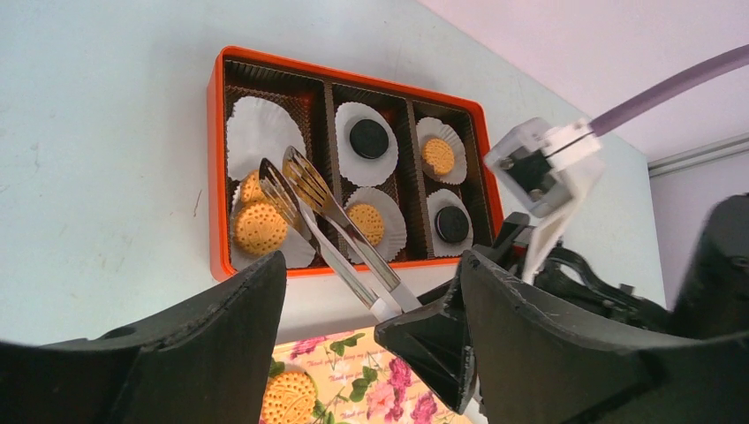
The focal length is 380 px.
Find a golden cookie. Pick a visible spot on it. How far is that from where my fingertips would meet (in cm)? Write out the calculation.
Where the fingertips would meet: pixel (372, 258), depth ≈ 14.9 cm
Golden cookie: pixel (365, 215), depth ≈ 40.9 cm
Ahead = object depth - fingertip depth = 40.9 - 14.9 = 26.0 cm
Right of the fingertips ≈ -1.0 cm
Down from the fingertips ≈ -1.5 cm
Distance = √(ahead² + right² + down²) = √(26.0² + (-1.0)² + (-1.5)²) = 26.1 cm
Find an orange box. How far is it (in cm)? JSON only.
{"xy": [362, 83], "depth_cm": 40.5}
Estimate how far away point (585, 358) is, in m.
0.06
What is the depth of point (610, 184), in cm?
74.0
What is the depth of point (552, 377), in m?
0.07
